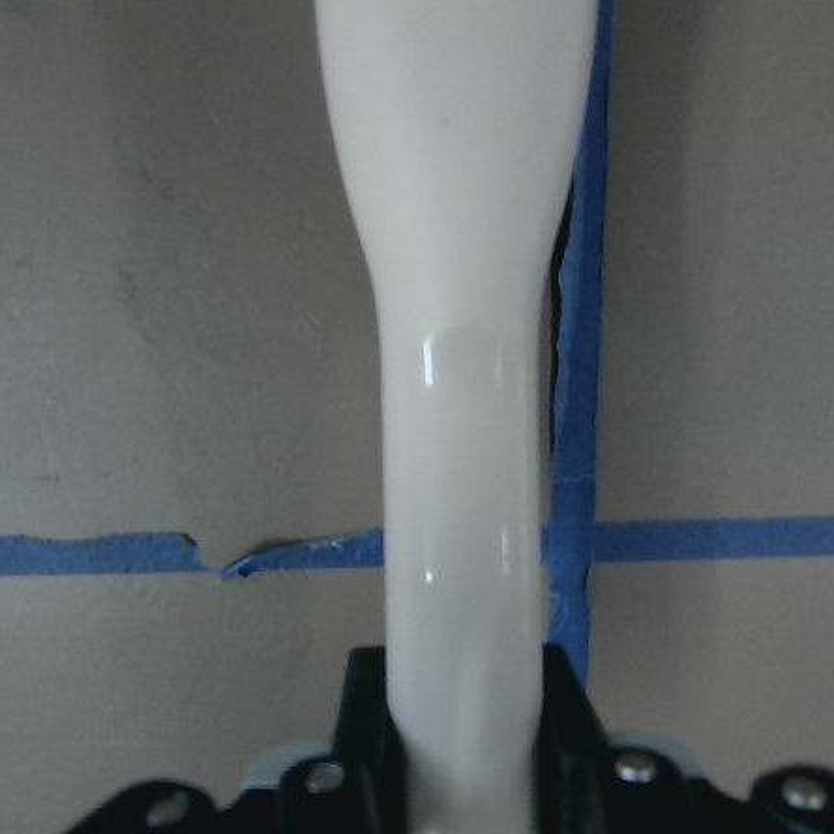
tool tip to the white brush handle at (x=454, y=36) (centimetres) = 11.4
